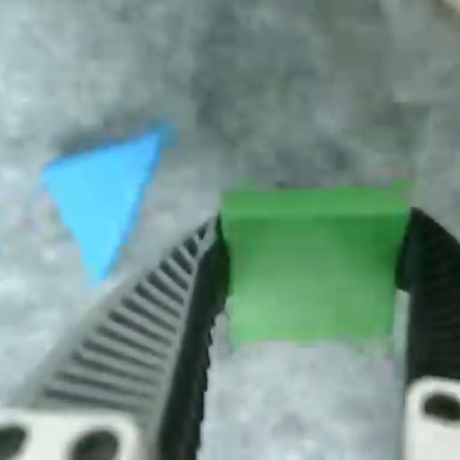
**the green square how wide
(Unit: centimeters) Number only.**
3.6

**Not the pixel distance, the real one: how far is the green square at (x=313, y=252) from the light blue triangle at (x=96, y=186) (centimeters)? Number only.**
5.4

